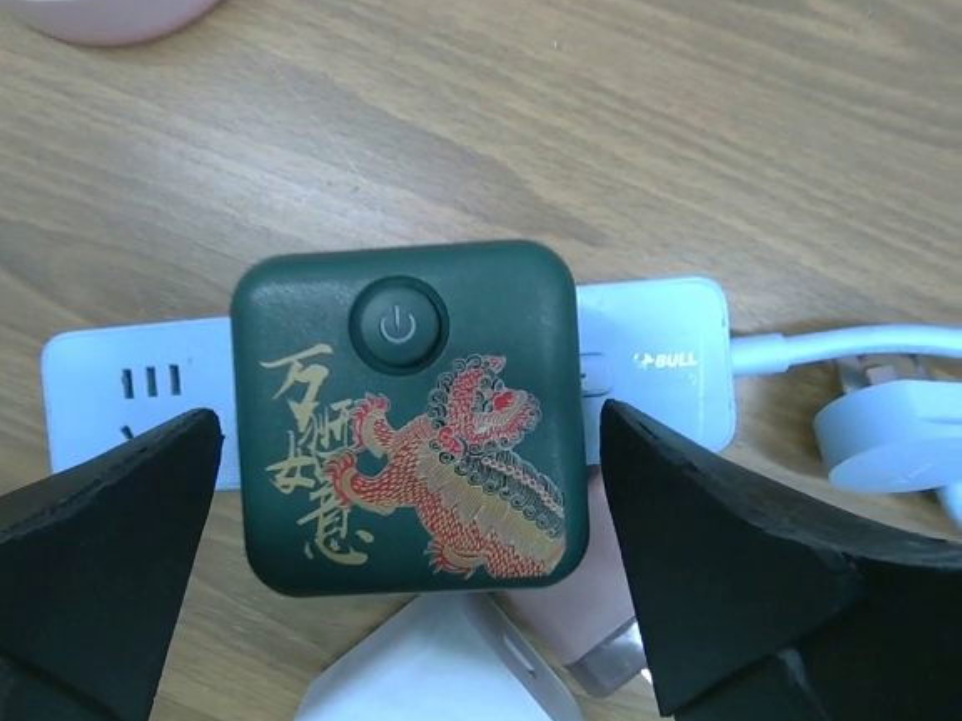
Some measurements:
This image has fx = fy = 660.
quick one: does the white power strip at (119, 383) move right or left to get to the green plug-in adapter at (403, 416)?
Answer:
right
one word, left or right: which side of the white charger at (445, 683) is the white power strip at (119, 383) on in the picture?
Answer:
left
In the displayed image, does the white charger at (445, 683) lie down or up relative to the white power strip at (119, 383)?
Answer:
down
